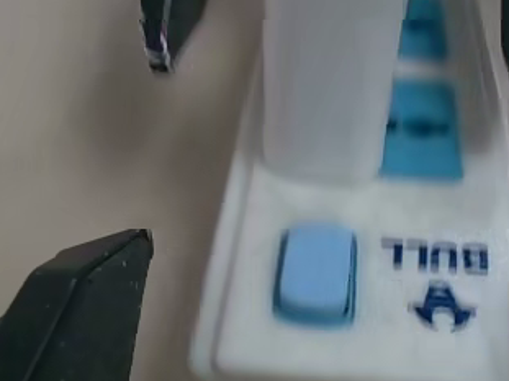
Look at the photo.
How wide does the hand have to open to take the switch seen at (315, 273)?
Looks like 0.5 inches.
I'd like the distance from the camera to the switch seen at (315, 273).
It's roughly 3.9 inches from the lens.
